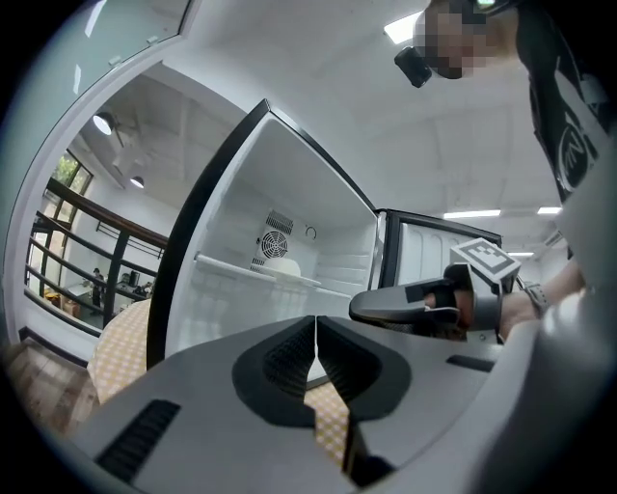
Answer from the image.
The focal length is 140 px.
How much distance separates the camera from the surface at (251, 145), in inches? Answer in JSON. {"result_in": 6.8}
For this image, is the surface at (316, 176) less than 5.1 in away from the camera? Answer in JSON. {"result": false}
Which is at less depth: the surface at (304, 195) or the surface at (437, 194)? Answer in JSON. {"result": "surface at (304, 195)"}
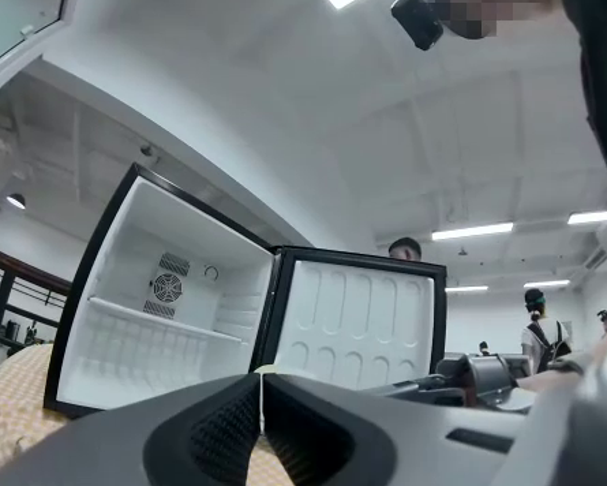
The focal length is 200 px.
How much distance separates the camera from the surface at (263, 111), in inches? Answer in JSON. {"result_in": 86.1}
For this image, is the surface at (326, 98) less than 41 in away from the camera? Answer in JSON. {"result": false}
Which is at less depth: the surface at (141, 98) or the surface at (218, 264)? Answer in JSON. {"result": "surface at (218, 264)"}
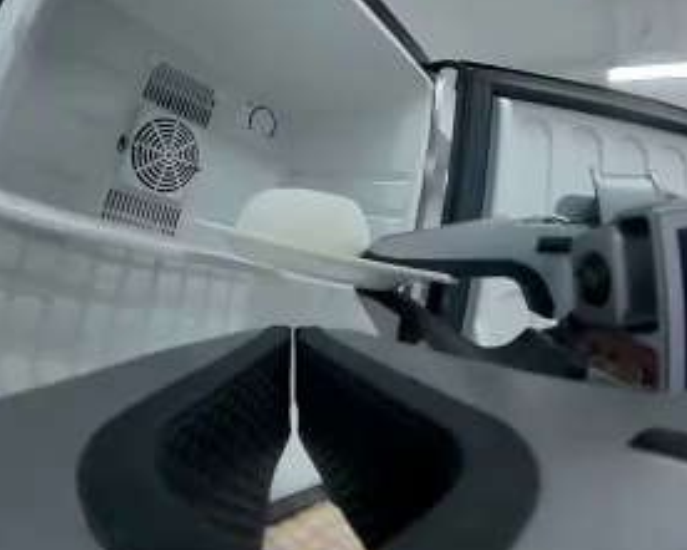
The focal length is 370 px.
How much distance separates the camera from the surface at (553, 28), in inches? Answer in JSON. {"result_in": 116.5}
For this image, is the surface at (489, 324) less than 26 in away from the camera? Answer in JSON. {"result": true}
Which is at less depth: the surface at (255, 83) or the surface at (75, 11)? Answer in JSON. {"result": "surface at (75, 11)"}
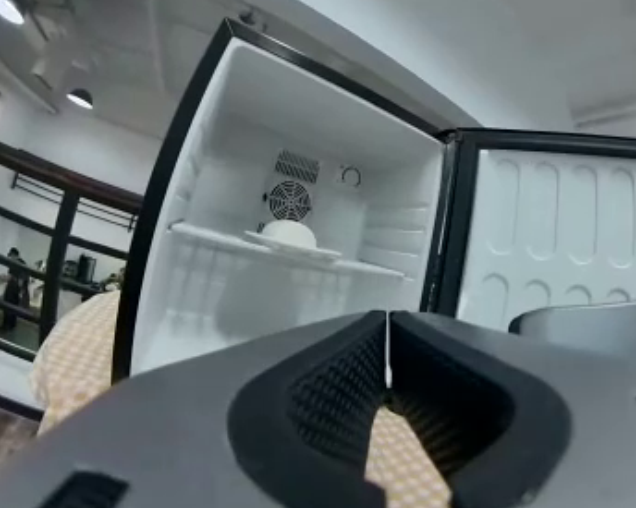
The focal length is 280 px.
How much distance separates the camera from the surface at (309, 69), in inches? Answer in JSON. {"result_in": 12.4}
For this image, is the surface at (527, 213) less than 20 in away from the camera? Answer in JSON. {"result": true}
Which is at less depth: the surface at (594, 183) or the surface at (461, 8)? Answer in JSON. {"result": "surface at (594, 183)"}
